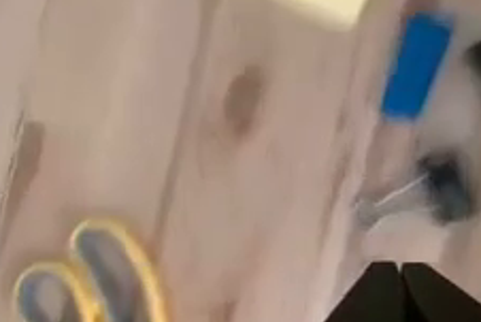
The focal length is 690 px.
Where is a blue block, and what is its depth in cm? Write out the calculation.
Location: (426, 37)
Edges: (400, 117), (433, 16)
Span in the image = √((433 - 400)² + (117 - 16)²) = 106 px
True span ≈ 4.9 cm
Depth = focal length · true span / span in the image = 690 · 4.9 / 106 = 31.9 cm
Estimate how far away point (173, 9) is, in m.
0.341
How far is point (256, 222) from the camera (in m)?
0.331
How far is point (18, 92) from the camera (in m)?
0.353
